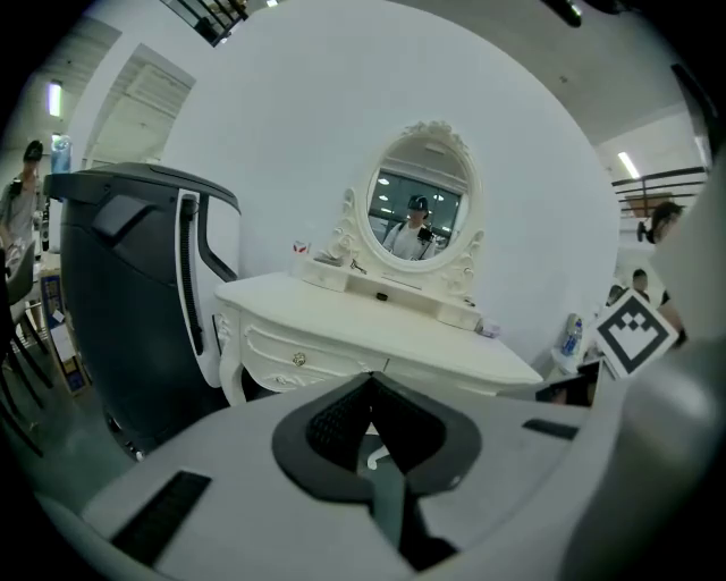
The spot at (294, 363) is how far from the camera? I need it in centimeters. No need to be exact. Roughly 38 cm
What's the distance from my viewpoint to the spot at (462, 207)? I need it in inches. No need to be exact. Roughly 26 in
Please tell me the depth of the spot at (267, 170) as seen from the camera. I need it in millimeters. Roughly 665 mm
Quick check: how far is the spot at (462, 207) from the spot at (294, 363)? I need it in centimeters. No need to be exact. Roughly 85 cm
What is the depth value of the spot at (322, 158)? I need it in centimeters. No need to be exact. Roughly 64 cm
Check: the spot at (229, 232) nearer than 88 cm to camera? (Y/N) Y
